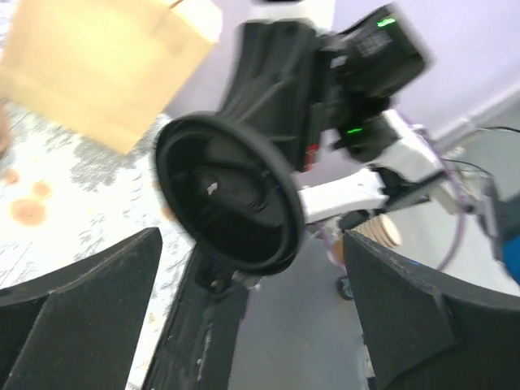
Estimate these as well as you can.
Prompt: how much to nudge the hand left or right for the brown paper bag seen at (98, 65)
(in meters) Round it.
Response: Should be 0.22 meters to the left.

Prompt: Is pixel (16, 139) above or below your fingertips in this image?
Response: Pixel (16, 139) appears above the fingertips in the image.

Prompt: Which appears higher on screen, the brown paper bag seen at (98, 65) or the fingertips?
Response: The brown paper bag seen at (98, 65) is higher in the picture.

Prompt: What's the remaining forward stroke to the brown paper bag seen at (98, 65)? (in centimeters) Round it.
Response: It's 34 centimeters.

